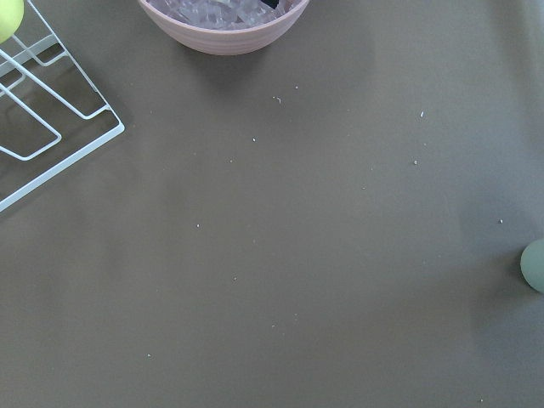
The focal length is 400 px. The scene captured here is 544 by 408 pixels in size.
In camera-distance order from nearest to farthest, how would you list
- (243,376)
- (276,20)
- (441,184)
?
(276,20)
(243,376)
(441,184)

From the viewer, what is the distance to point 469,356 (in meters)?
0.404

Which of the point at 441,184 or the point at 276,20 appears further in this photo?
the point at 441,184

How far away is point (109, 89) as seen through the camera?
0.429m

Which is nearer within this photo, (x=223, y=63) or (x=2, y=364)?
(x=2, y=364)

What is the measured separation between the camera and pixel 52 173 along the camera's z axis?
403 millimetres

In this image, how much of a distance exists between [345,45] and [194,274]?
0.312 meters

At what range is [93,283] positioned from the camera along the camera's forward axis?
0.388m

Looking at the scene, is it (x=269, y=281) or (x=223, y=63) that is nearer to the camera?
(x=269, y=281)

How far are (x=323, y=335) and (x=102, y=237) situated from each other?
24.3 cm

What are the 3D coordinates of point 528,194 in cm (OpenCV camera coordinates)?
(28.9, -1.4, 44.5)

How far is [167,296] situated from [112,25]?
0.307 metres

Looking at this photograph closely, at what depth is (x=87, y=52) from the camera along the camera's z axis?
435 millimetres

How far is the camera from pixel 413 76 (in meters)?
0.462

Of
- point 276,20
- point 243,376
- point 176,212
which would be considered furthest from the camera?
point 176,212

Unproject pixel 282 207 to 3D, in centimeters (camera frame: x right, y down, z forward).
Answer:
(1.1, 0.2, 41.9)

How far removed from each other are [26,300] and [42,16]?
304 mm

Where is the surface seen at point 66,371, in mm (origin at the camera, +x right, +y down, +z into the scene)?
(-194, 155, 371)

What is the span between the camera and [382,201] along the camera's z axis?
1.407 ft

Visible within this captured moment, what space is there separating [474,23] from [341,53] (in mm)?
176

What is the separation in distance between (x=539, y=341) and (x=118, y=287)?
43.7cm

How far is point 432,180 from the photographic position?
438 millimetres

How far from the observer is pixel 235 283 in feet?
1.311
